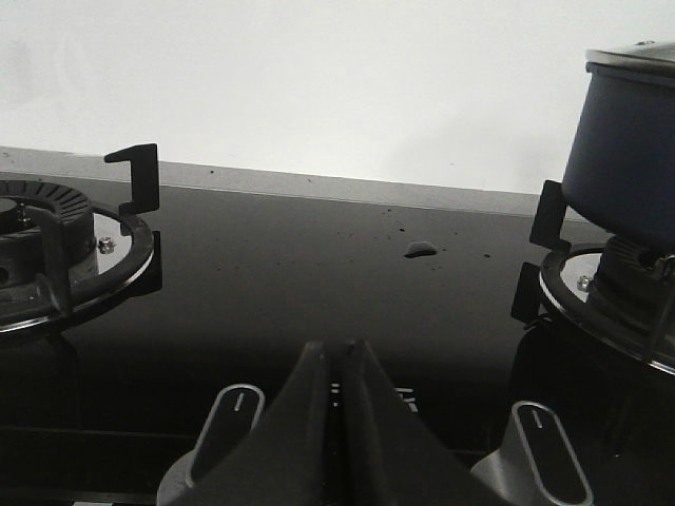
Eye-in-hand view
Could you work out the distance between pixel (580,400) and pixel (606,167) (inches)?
Approximately 5.0 inches
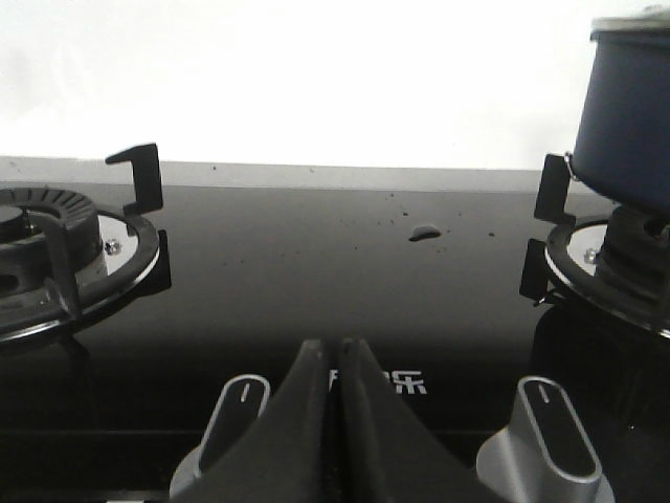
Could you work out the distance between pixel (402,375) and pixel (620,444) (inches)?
Approximately 3.6 inches
